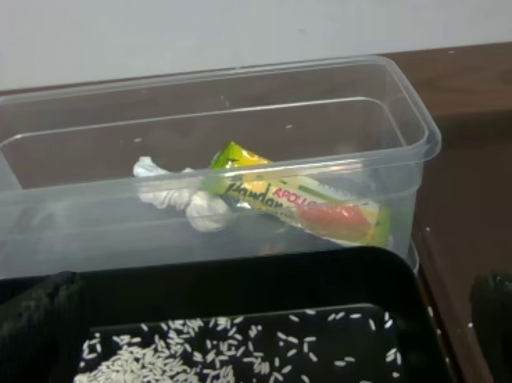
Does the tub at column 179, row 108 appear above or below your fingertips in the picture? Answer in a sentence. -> The tub at column 179, row 108 appears above the fingertips in the picture.
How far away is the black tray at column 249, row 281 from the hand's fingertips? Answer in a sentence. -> The black tray at column 249, row 281 is located 191 millimeters from the end effector's fingertips.
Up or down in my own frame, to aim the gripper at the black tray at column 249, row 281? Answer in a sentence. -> In gripper coordinates, the vertical direction toward the black tray at column 249, row 281 is down.
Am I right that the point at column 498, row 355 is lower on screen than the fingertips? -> Yes.
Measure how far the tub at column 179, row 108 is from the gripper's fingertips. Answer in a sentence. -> The distance separating the tub at column 179, row 108 from the fingertips is 280 millimeters.
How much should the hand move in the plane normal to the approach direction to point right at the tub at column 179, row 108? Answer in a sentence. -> To line the gripper up with the tub at column 179, row 108 in its own frame, it should move 77 millimeters to the left and 67 millimeters down.
